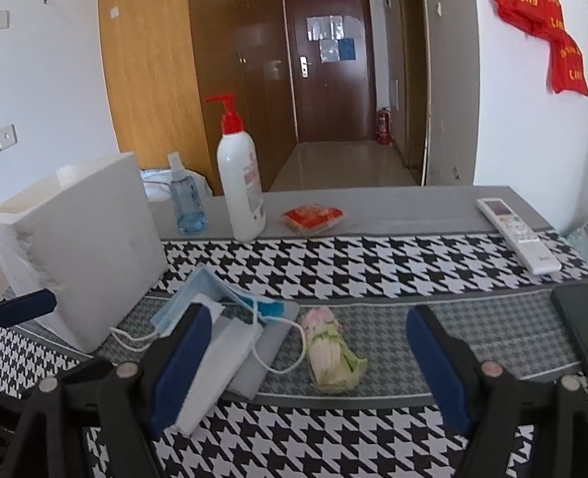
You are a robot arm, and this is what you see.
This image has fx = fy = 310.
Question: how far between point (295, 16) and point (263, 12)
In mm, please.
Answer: 1073 mm

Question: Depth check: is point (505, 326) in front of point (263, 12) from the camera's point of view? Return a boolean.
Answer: true

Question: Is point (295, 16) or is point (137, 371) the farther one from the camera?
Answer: point (295, 16)

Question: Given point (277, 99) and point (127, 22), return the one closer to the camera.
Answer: point (127, 22)

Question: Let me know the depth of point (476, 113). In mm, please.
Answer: 1058 mm

